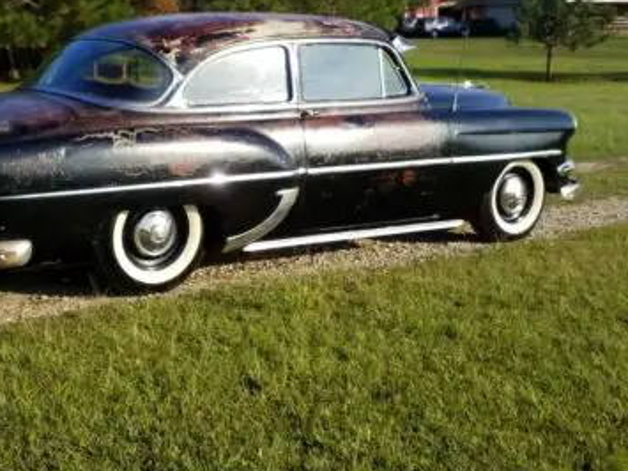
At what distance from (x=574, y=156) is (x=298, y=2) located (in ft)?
80.4

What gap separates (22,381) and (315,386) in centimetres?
118

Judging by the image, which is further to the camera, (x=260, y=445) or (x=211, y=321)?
(x=211, y=321)

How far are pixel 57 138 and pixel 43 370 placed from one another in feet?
4.36

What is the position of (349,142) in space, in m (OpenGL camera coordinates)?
(0.21, 0.56, -6.06)

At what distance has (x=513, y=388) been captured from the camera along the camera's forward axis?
13.8 ft

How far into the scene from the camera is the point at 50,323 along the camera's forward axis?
4.84 metres

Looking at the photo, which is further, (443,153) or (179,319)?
(443,153)

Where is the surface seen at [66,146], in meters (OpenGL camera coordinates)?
(-1.24, 0.45, -4.96)

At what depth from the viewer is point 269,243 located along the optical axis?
593cm

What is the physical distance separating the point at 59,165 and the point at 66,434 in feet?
5.84

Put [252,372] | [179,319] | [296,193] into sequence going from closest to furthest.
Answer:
[252,372]
[179,319]
[296,193]

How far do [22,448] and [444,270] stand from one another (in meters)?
3.36

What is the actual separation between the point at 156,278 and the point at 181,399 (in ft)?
5.56

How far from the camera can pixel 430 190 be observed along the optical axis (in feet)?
21.5

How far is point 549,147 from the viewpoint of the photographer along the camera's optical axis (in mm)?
7294

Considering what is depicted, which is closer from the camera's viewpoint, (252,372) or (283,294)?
(252,372)

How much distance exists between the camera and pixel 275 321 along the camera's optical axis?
16.3 feet

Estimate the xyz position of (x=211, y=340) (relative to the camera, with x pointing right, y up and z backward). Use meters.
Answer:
(-0.47, -0.48, -4.62)

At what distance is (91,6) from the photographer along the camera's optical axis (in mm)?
25951

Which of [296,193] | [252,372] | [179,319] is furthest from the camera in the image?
[296,193]

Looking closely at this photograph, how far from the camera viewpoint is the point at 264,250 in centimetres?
633

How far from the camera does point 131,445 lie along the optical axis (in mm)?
3498
